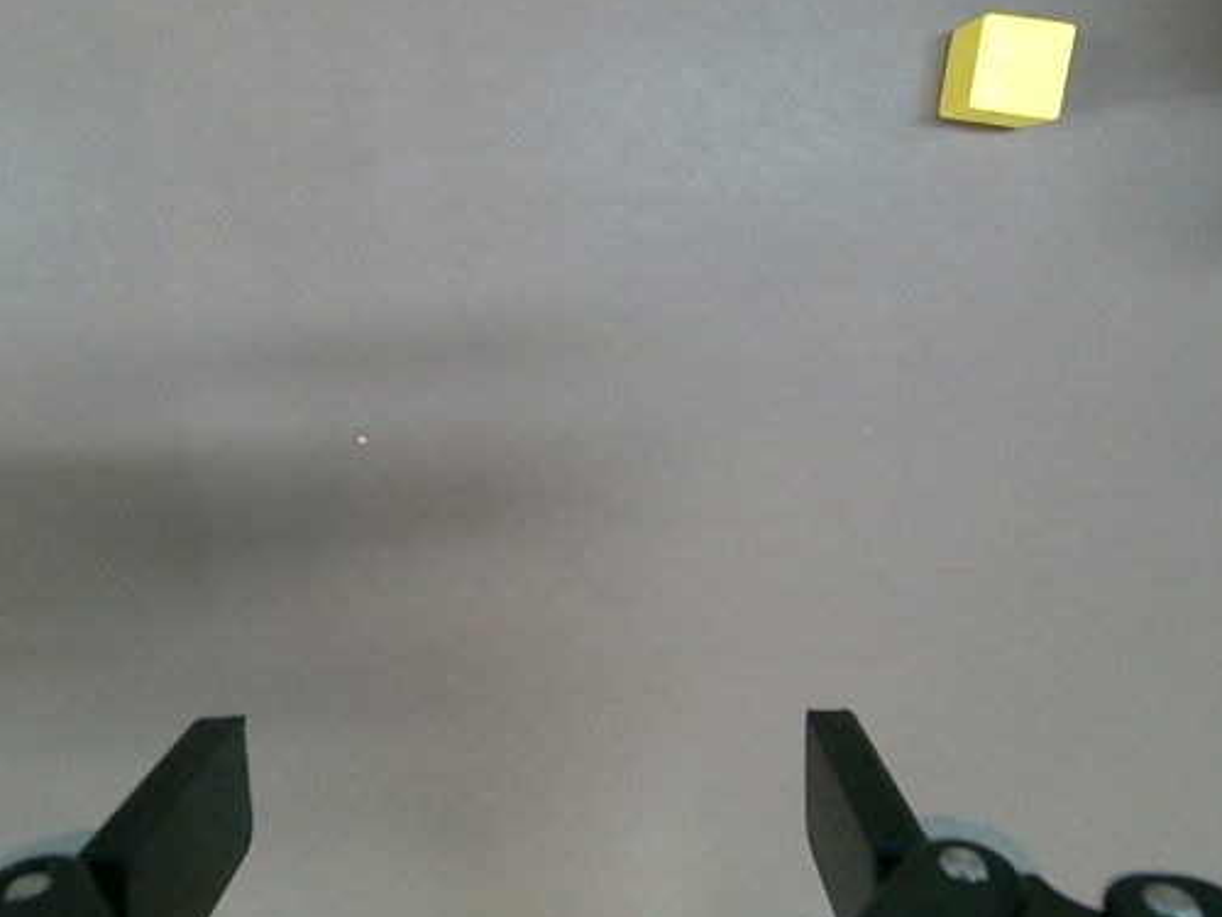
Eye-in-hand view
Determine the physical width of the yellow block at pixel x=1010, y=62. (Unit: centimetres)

6.2 centimetres

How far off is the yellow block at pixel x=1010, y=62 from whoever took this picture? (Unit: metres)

0.493 metres

